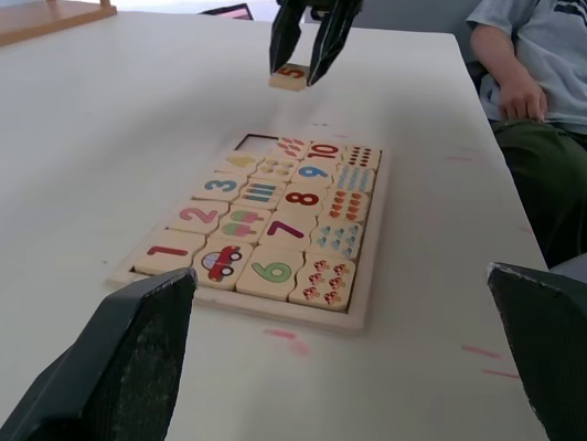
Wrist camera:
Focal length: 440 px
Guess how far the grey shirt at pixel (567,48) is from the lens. Roughly 91.0 cm.
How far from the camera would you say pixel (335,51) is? It's about 35.9 cm away.
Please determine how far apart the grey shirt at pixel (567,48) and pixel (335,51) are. It comes to 81.0 cm.
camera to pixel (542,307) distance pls The depth is 7.9 cm.
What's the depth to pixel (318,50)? Close to 35.5 cm.
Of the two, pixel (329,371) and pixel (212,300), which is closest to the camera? Going with pixel (329,371).
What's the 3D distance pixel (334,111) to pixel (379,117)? 4.4 cm
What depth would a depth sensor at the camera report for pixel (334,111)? About 42.6 cm from the camera.
